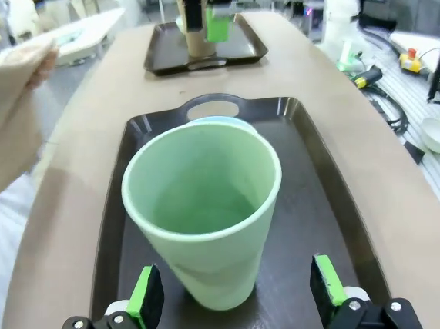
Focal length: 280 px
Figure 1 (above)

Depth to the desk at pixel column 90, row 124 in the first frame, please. Somewhere near 49.0 cm.
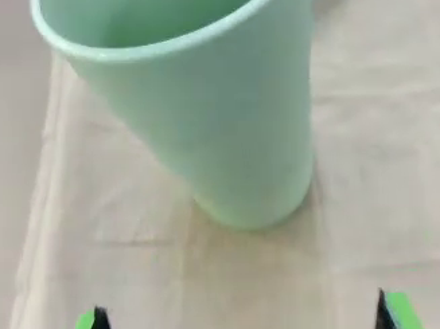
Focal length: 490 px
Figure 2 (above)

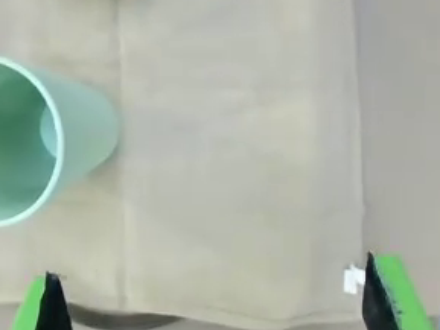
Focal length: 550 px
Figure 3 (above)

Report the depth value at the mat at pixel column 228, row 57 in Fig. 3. Maybe 40.1 cm.
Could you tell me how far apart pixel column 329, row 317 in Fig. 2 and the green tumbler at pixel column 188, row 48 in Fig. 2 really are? My estimate is 16.8 cm.
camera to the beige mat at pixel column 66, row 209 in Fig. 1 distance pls Approximately 35.0 cm.
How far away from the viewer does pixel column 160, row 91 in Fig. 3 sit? I'd say 40.9 cm.
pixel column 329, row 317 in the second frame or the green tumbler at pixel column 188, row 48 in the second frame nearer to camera The green tumbler at pixel column 188, row 48 in the second frame is closer.
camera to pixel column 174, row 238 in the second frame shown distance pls I'd estimate 26.7 cm.
